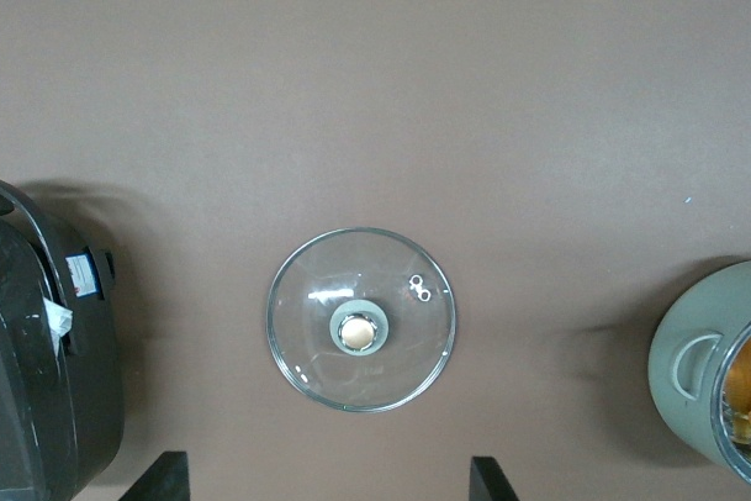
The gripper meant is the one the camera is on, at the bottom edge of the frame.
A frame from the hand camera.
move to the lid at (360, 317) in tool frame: right by 0 inches, up by 0 inches, forward by 15 inches
